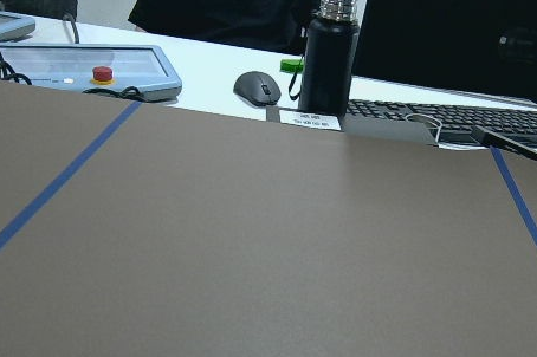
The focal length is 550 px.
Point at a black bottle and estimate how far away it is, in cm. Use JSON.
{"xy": [335, 28], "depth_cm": 69.0}
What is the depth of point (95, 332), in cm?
30.2
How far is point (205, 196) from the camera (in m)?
0.44
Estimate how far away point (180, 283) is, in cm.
34.8
